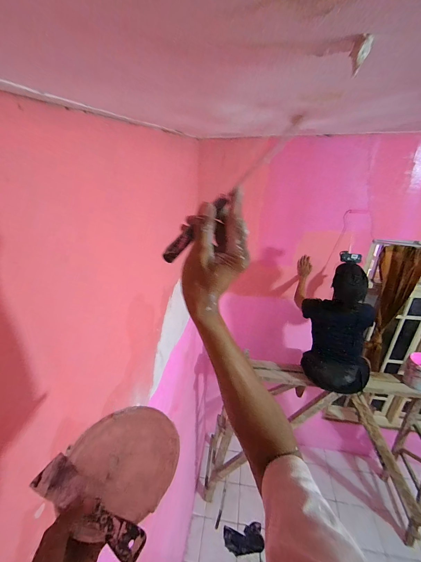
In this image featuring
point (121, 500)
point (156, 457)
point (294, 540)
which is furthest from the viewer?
point (156, 457)

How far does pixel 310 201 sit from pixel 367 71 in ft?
2.466

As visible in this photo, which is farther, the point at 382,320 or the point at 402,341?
the point at 402,341

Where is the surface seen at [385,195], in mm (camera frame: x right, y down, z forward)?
(1195, -585, 1680)

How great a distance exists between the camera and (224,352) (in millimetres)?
294

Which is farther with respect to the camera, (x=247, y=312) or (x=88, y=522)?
(x=247, y=312)

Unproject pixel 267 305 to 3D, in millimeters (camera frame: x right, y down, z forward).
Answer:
(533, 230, 2289)

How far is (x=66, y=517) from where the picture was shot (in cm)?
30.4

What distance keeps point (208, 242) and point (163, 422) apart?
34.2 cm

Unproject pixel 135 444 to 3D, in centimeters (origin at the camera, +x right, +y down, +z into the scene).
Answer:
(-12.3, 26.8, 40.3)

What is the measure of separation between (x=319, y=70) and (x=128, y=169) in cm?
142.6

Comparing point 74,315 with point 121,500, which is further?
point 74,315

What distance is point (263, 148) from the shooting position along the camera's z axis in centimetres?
180.6

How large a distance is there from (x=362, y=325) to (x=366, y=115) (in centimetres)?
127.6

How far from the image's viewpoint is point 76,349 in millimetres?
660

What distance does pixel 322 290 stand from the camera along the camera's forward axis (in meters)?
1.951

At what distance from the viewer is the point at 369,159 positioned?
1584mm

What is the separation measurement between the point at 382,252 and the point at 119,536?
2.209m

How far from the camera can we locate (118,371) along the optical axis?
86.5cm

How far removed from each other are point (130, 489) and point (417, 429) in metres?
2.588

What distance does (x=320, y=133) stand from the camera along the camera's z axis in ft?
5.402

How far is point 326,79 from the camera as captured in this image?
146.1 centimetres

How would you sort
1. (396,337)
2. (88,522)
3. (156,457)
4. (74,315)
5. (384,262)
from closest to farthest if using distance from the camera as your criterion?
(88,522) → (156,457) → (74,315) → (384,262) → (396,337)
